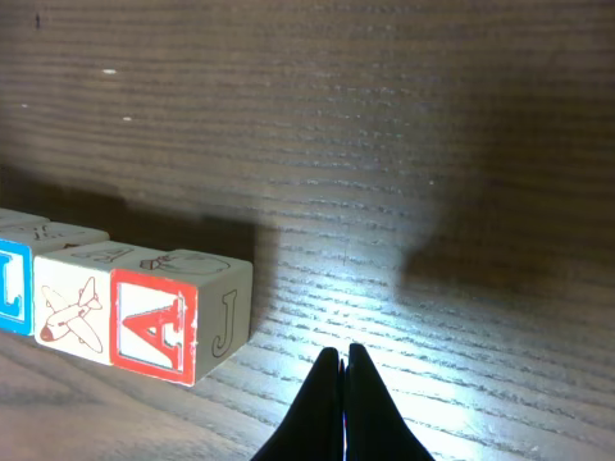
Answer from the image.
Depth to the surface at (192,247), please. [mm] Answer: 145mm
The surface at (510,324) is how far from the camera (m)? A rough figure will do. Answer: 0.11m
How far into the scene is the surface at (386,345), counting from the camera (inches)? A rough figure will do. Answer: 5in
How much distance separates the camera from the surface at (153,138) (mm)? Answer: 146mm
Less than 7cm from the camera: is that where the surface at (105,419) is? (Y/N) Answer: N
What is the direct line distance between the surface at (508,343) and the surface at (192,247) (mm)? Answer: 104mm
